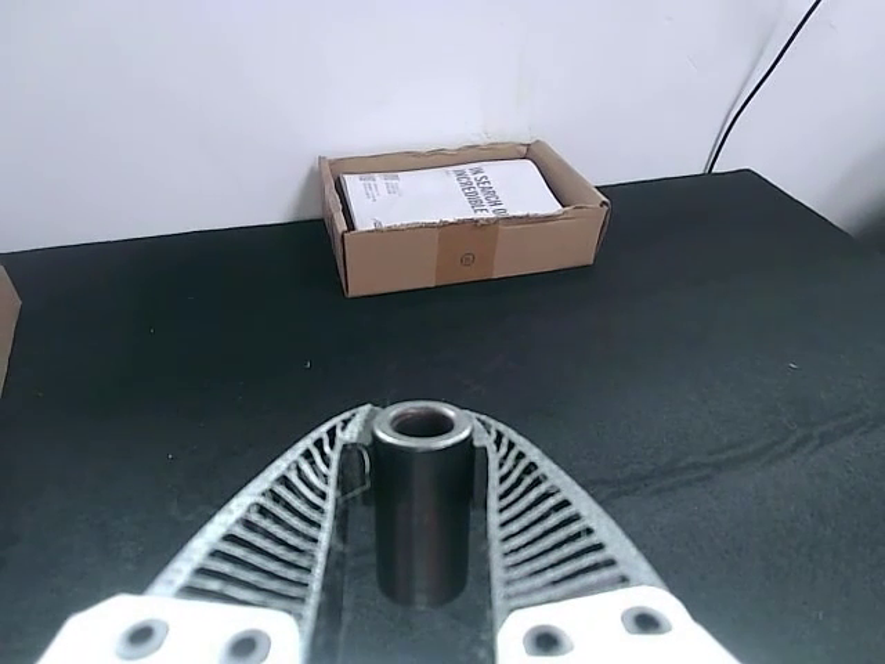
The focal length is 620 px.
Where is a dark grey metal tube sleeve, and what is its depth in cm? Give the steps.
Location: (421, 526)
Endpoints: (422, 401), (422, 607)
Apparent span = 607 - 401 = 206 px
True span: about 4.1 cm
Depth = focal length * true span / apparent span = 620 * 4.1 / 206 = 12.3 cm
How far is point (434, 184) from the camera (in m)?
0.46
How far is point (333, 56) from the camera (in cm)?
42.0
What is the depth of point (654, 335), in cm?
40.2
